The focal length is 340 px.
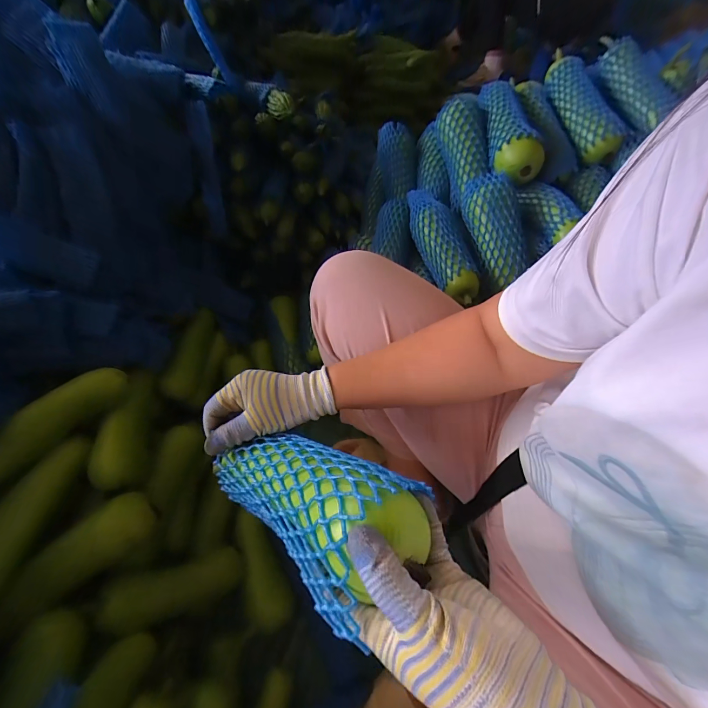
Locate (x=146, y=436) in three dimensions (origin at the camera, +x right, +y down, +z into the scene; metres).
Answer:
(-0.325, 0.130, 0.525)

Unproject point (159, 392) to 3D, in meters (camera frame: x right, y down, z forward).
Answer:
(-0.327, 0.065, 0.564)

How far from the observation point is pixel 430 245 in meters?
0.580

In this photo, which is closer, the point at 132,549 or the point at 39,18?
the point at 132,549

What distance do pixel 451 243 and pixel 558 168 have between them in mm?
249

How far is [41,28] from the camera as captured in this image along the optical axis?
457 mm

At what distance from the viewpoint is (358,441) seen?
665 millimetres

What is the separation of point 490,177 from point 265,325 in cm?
50.5

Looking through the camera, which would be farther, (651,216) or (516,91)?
(516,91)

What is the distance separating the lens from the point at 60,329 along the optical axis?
1.485 feet

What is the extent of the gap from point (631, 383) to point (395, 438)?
1.146 feet

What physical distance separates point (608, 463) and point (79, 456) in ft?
1.972

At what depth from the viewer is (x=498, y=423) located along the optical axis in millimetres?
384

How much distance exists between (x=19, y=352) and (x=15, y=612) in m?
0.297

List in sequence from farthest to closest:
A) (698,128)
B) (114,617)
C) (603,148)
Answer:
(603,148)
(114,617)
(698,128)

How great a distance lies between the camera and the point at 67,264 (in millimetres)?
480

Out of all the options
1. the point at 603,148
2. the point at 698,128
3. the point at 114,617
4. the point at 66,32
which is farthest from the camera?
the point at 603,148

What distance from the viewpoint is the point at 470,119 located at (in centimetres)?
61.5

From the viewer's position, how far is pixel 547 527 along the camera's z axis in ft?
0.930

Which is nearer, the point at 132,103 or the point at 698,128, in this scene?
the point at 698,128

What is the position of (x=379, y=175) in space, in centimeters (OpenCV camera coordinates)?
(5.6, -39.6, 74.8)

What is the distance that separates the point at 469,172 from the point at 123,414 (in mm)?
705

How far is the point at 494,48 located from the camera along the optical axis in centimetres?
145.5
